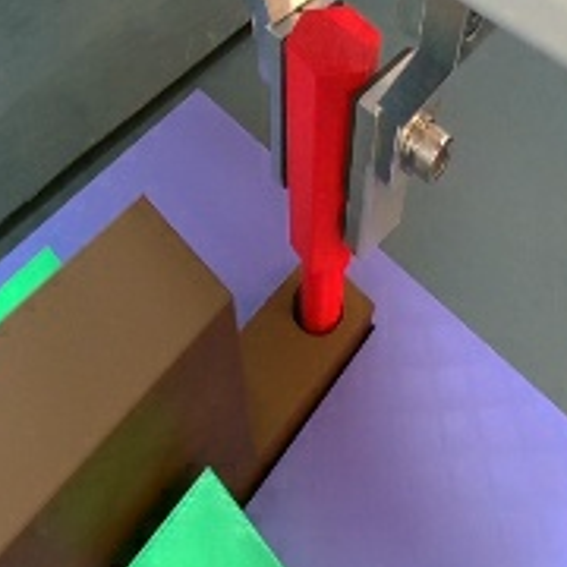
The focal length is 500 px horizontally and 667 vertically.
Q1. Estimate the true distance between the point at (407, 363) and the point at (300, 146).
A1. 7.9 cm

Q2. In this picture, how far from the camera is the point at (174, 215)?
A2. 21.6 cm

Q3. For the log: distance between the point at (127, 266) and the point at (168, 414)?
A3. 2.5 cm

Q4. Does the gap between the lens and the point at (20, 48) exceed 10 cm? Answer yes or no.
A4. yes

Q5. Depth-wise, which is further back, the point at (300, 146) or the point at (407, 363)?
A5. the point at (407, 363)

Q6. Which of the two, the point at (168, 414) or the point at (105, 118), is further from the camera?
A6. the point at (105, 118)

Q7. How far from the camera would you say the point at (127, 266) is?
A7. 10.4 cm

